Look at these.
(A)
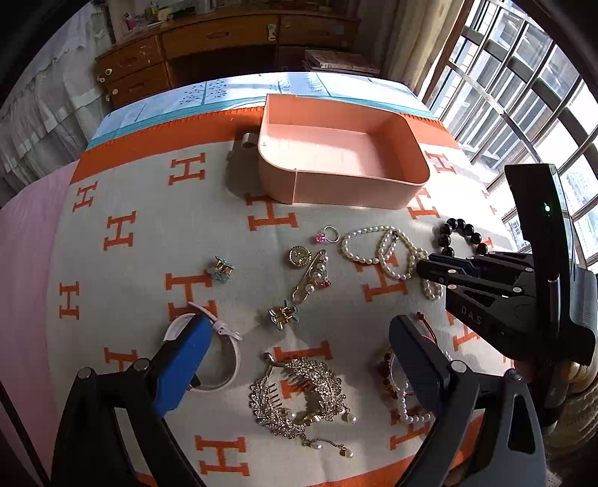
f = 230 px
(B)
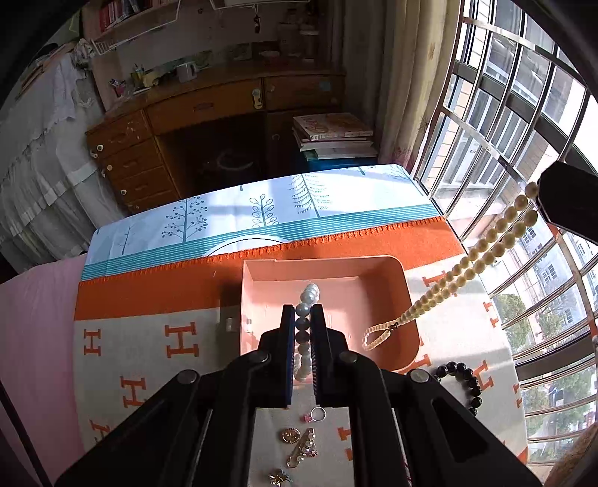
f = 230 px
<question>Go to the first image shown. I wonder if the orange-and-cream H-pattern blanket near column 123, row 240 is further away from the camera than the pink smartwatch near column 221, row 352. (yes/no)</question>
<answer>Yes.</answer>
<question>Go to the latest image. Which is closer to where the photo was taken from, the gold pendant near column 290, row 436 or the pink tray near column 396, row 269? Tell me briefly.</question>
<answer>Going with the gold pendant.</answer>
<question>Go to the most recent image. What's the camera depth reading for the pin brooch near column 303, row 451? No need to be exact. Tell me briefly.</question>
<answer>Close to 171 mm.</answer>
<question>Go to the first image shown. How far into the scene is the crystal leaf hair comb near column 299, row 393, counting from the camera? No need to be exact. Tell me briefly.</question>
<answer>Close to 160 mm.</answer>
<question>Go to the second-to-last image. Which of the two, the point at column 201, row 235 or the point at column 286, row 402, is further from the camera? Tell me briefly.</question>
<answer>The point at column 201, row 235 is farther.</answer>
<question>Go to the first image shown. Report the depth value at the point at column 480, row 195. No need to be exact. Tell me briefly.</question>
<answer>That's 262 mm.</answer>
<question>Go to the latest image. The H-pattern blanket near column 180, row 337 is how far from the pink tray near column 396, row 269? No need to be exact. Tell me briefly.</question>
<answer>The distance is about 270 mm.</answer>
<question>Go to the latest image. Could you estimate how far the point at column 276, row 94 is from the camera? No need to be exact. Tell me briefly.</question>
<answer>The camera is 746 mm from the point at column 276, row 94.</answer>
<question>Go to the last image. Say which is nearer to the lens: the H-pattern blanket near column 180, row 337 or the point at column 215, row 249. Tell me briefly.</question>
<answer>Going with the H-pattern blanket near column 180, row 337.</answer>
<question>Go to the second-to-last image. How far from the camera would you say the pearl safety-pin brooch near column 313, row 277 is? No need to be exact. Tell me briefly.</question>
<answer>It's about 191 mm away.</answer>
